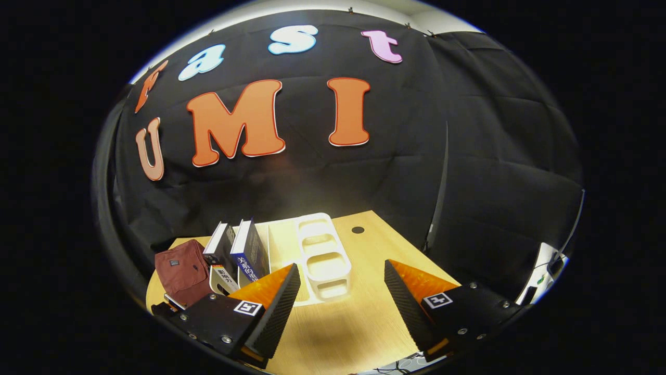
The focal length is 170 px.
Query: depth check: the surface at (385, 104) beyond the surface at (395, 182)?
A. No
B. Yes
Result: A. No
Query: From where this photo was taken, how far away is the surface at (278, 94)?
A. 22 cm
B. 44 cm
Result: B. 44 cm
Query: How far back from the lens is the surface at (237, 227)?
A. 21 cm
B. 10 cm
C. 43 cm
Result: C. 43 cm
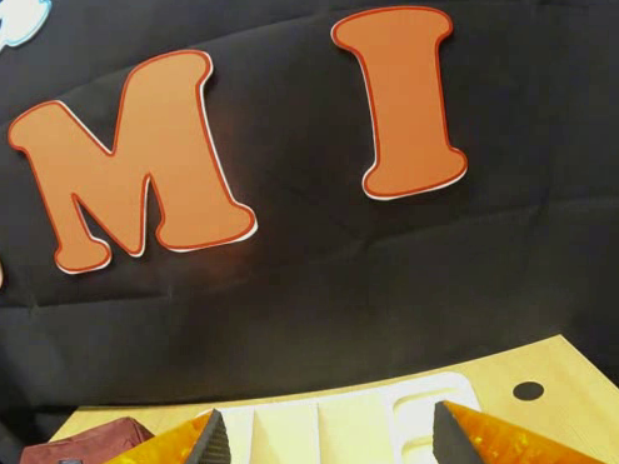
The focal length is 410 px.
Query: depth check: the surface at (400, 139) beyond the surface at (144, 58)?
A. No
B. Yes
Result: B. Yes
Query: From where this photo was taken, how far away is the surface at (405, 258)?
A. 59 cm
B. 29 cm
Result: A. 59 cm
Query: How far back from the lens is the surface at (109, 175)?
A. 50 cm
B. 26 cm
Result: A. 50 cm
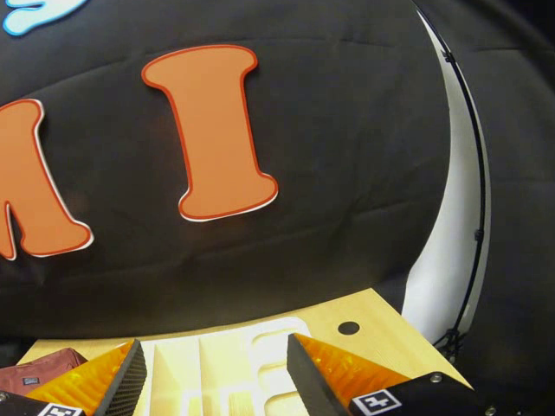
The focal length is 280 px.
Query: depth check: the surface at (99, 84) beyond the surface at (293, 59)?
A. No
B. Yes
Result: A. No
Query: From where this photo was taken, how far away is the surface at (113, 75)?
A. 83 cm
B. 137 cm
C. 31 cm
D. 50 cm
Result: C. 31 cm
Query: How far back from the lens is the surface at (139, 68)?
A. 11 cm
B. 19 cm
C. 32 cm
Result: C. 32 cm
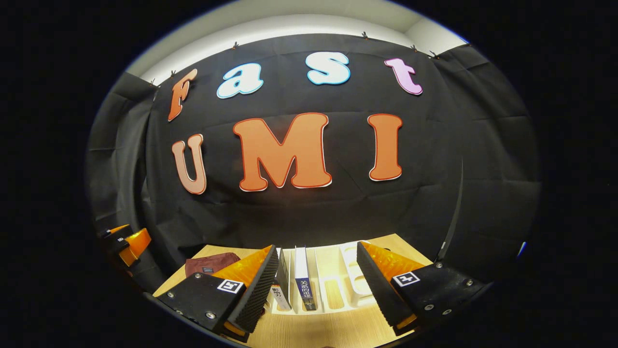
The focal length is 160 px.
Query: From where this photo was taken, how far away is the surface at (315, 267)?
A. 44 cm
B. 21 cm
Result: A. 44 cm
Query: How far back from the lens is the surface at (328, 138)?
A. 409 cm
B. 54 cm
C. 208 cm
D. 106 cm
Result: B. 54 cm
